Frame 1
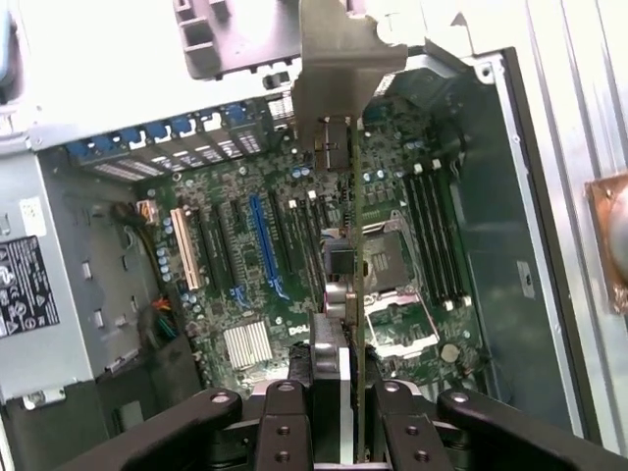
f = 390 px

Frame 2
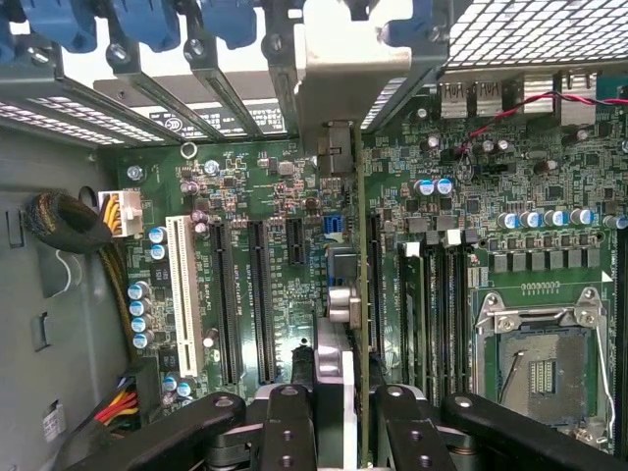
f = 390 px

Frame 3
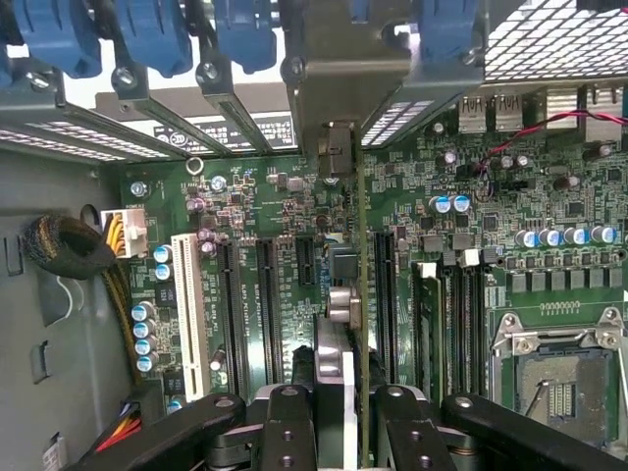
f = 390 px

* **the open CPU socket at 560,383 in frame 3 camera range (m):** 0.210
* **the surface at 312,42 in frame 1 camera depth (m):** 0.092
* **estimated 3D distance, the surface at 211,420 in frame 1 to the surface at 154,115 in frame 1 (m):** 0.230
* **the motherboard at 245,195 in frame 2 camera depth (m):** 0.211
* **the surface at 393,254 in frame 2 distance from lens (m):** 0.214
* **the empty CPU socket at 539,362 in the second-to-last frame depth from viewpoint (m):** 0.219
